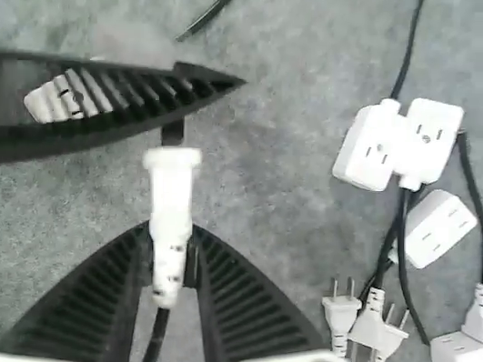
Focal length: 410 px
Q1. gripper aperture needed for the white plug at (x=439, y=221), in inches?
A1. 1.8in

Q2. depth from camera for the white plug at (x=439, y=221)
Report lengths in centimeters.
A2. 26.2cm

